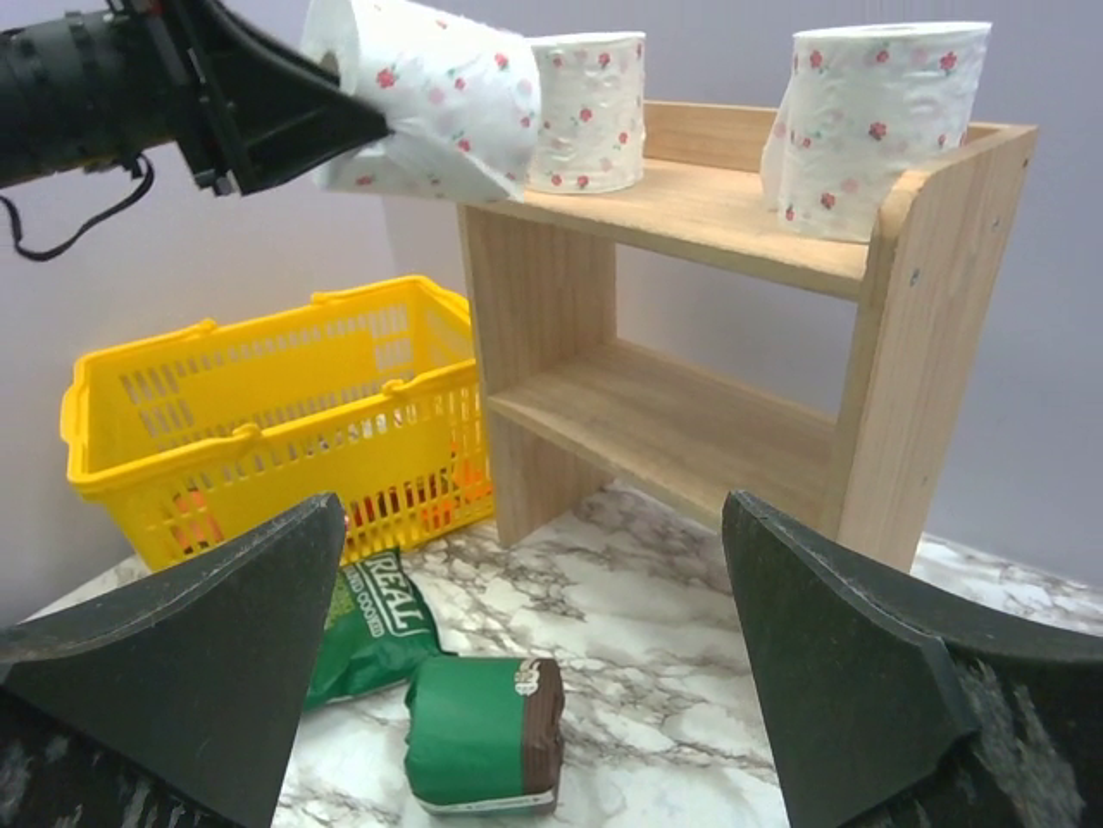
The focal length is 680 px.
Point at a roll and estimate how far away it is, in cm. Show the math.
Position in the image: (879, 99)
Edge pixels: (783, 102), (961, 143)
Apparent size = sqrt((961 - 783)^2 + (143 - 102)^2) = 183 px
Actual size: about 10.7 cm
Distance from the camera = focal length * actual size / apparent size = 680 * 10.7 / 183 = 39.8 cm
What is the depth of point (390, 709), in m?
0.644
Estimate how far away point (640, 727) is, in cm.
61.3
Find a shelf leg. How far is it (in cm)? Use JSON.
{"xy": [542, 280], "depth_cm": 71.1}
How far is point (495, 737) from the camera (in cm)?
50.8
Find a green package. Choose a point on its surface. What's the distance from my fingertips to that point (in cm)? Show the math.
Where the fingertips would meet: pixel (528, 507), depth: about 14.9 cm
Green package: pixel (485, 742), depth: about 50.7 cm
Forward = object depth - fingertip depth = 50.7 - 14.9 = 35.8 cm
Right of the fingertips: about -4.7 cm
Down from the fingertips: about 22.4 cm
Distance = sqrt(forward^2 + right^2 + down^2) = sqrt(35.8^2 + (-4.7)^2 + 22.4^2) = 42.5 cm
